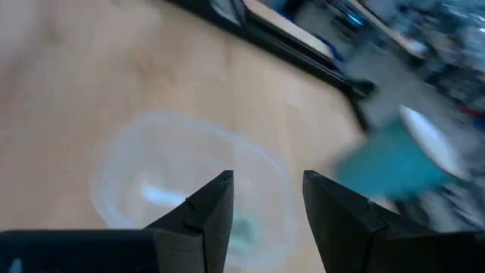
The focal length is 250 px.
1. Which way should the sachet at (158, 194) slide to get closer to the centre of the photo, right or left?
right
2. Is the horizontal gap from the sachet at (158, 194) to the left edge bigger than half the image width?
no
